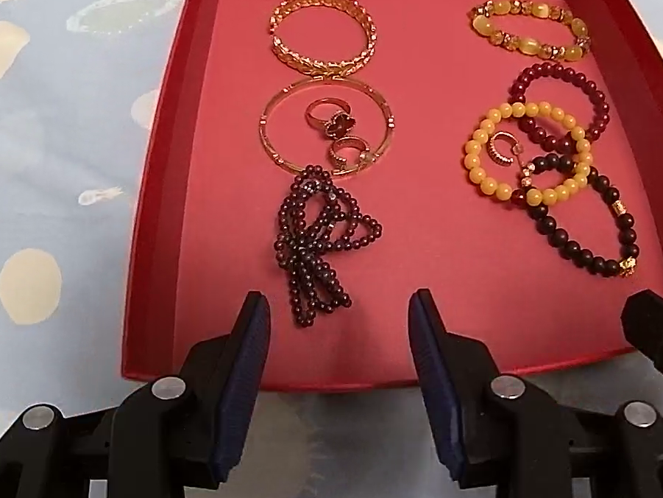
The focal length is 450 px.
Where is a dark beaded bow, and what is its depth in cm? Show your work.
Pixel: (301, 244)
Opposite edges: (292, 311), (343, 189)
Span in pixels = √((343 - 292)² + (311 - 189)²) = 132 px
Physical span ≈ 5.5 cm
Distance from the camera = focal length × physical span / span in pixels = 450 × 5.5 / 132 = 18.8 cm
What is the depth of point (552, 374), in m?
0.16
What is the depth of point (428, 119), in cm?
21.5
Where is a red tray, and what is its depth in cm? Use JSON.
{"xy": [211, 191], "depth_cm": 18.7}
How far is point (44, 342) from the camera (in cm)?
14.9
